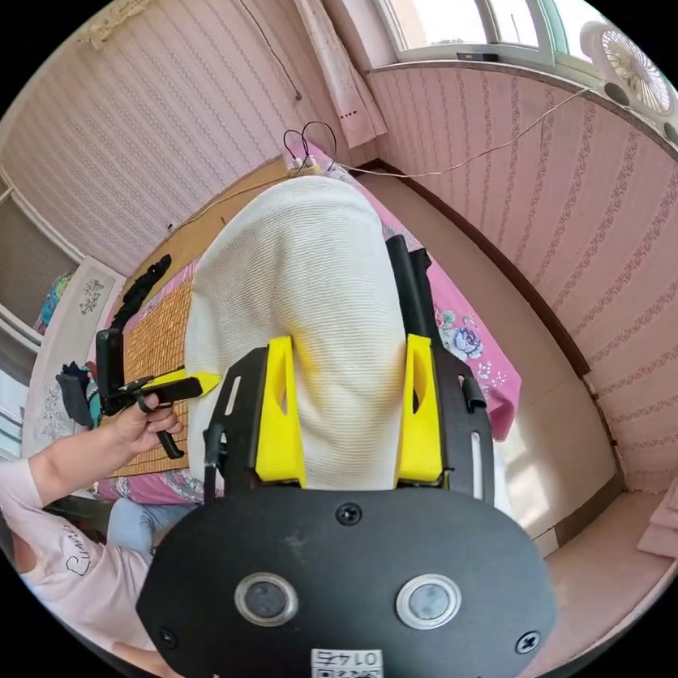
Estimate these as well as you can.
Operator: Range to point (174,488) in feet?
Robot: 2.0 feet
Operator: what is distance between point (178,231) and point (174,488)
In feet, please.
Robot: 6.5 feet
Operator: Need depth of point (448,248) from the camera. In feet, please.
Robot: 4.7 feet
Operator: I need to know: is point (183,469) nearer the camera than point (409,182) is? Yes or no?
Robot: yes
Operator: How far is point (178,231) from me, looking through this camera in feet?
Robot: 5.3 feet
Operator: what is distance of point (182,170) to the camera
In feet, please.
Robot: 4.5 feet
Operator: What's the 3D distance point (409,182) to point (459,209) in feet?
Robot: 2.2 feet
